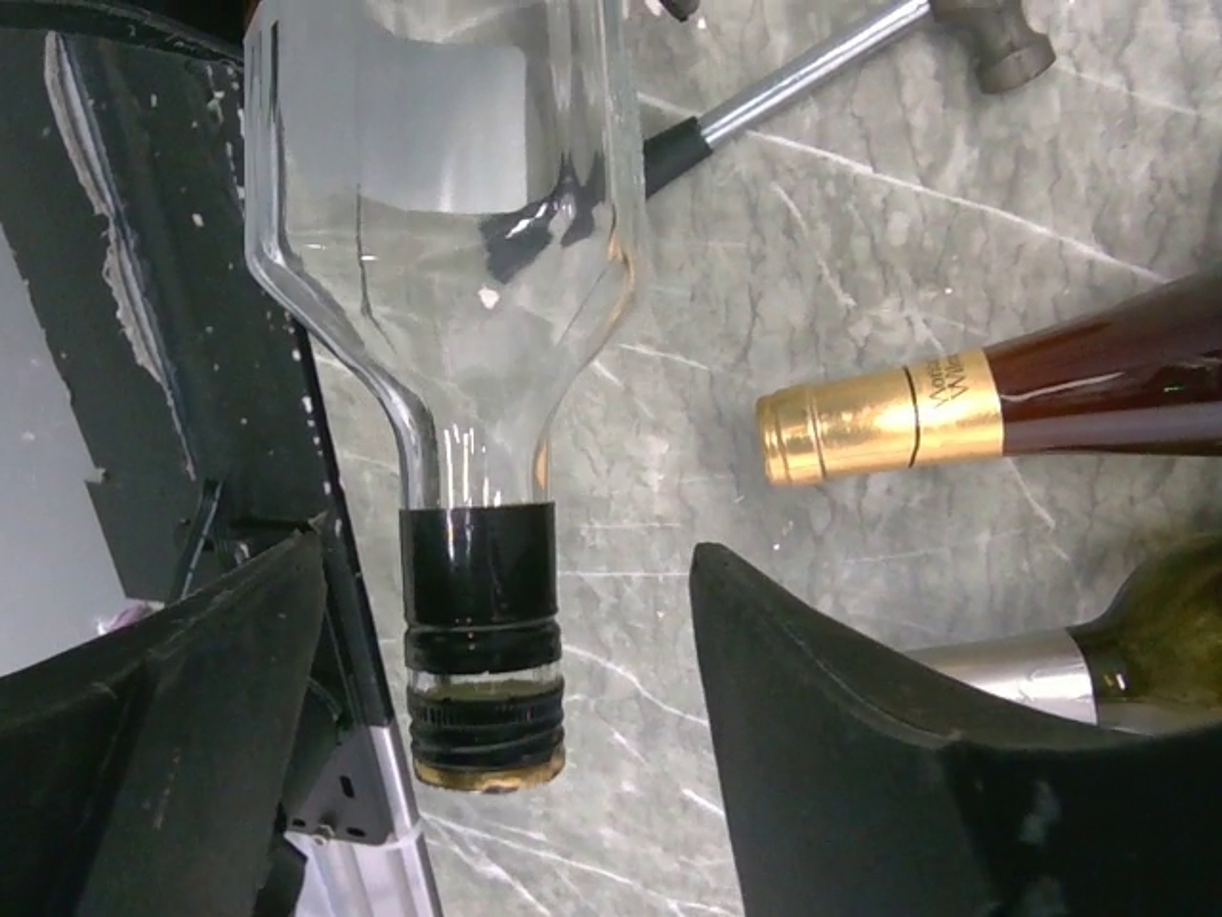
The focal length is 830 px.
- where is the gold cap at pixel (915, 415) relative to the small hammer at pixel (1011, 48) in camera left/right, up/down, forward/back terms? Roughly is fine.
- 19 mm to the left, 93 mm down, 12 mm forward
- Is the width of the gold cap at pixel (915, 415) greater than 65 mm? Write 1 for yes and 0 for no.
- 0
